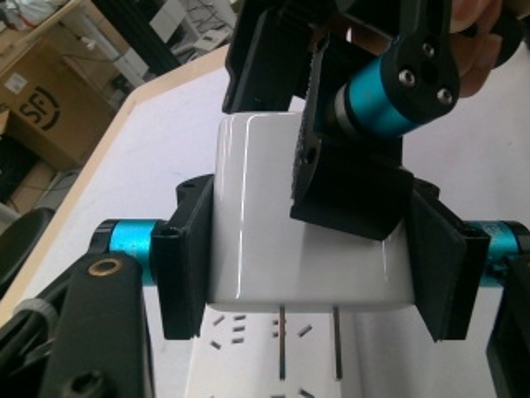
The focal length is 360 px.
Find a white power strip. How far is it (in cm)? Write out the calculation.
Position in the image: (236, 354)
Endpoints: (192, 353), (355, 353)
Size in the image = 355 − 192 = 163 px
True size ≈ 8.9 cm
Distance = focal length × true size / size in the image = 360 × 8.9 / 163 = 19.7 cm
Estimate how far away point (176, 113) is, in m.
0.483
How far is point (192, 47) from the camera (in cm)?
247.6
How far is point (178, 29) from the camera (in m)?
2.667
